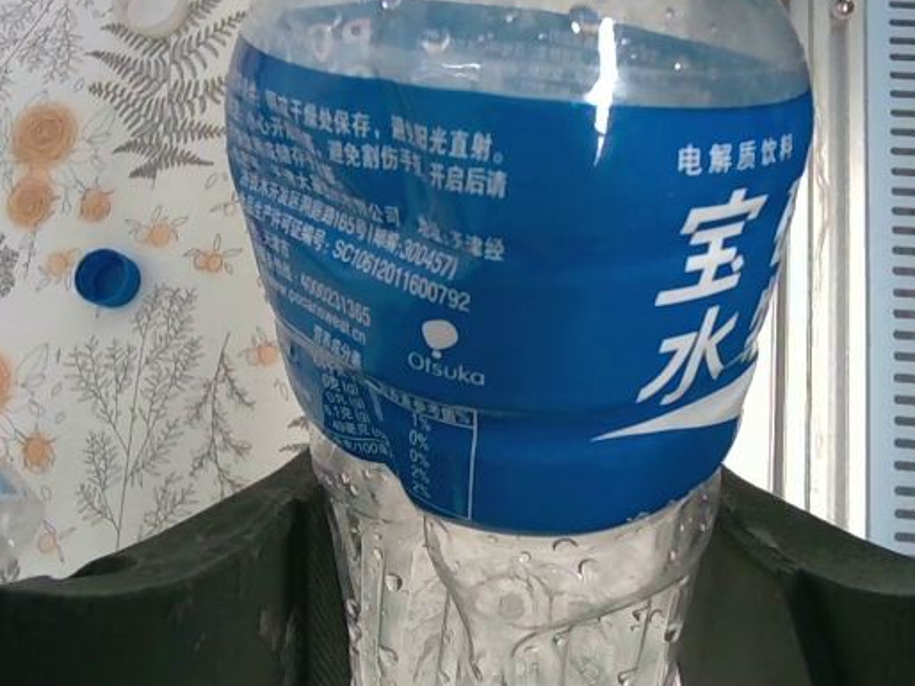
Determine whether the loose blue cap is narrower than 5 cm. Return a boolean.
true

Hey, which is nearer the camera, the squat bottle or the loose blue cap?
the squat bottle

